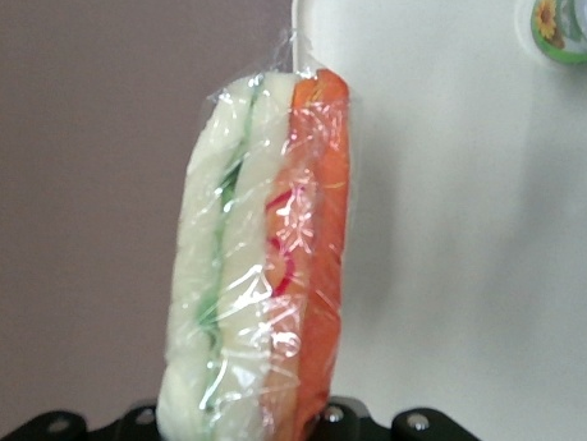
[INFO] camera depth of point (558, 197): 291 millimeters
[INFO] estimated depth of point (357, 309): 325 millimeters
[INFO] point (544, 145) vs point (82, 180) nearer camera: point (544, 145)
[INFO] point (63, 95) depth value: 319 millimeters
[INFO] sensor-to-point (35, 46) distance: 313 millimeters
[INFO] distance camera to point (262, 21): 290 millimeters
